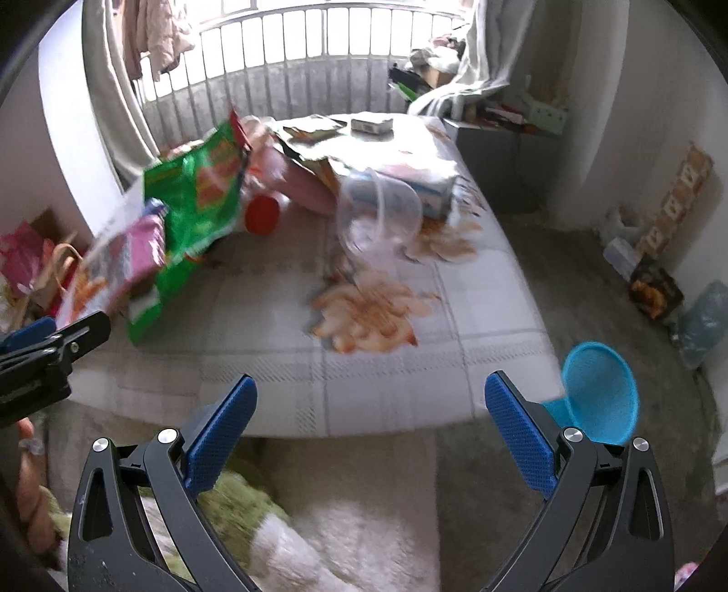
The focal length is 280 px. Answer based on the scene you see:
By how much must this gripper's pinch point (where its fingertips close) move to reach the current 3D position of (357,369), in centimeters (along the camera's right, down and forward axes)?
(-0.9, 0.9, 5.3)

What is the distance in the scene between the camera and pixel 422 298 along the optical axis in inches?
8.58

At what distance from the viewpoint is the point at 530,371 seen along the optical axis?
18.2 centimetres

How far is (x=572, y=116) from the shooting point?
0.80 metres

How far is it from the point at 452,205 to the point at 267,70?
83.52 inches

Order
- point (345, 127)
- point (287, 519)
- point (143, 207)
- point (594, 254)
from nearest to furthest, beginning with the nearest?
point (287, 519), point (143, 207), point (345, 127), point (594, 254)

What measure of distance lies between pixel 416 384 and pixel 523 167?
1.15 metres

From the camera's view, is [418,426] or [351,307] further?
[351,307]

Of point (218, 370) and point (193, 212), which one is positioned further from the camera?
point (193, 212)

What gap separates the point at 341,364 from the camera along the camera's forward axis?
18.4cm

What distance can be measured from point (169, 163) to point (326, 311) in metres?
0.26

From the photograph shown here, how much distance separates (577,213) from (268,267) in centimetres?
146.0

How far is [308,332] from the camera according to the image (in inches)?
7.75

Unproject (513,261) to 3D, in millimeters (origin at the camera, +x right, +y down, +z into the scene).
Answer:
(143, -39, 253)

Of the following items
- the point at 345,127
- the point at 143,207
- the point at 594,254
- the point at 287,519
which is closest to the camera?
the point at 287,519

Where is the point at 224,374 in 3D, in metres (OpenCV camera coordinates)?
(-0.102, 0.052, 0.175)

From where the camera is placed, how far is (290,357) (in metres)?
0.18

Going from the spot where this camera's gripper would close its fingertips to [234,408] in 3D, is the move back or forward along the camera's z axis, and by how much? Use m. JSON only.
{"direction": "back", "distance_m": 0.043}

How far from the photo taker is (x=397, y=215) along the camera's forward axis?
0.22 metres

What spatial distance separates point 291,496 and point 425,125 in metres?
0.66

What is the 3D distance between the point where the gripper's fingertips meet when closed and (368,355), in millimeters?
59

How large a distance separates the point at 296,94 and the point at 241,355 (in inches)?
87.12

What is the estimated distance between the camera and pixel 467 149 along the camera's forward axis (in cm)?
82.8

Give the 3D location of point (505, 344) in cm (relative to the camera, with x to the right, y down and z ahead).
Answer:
(10.3, 3.3, 19.4)

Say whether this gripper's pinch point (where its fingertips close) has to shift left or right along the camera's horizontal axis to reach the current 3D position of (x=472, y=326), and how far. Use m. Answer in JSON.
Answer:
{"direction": "right", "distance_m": 0.077}

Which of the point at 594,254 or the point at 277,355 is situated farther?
the point at 594,254

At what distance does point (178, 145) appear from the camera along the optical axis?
1.66 metres
